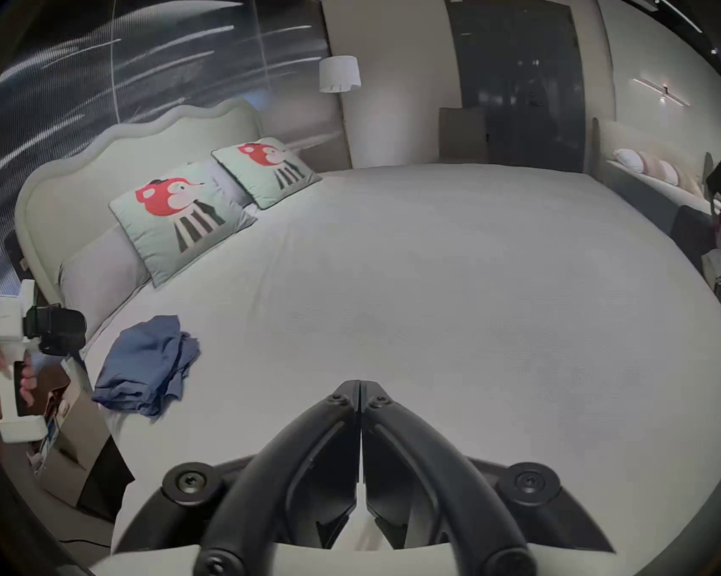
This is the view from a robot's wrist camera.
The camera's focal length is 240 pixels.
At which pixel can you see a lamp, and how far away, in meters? 338,73, 1.52m
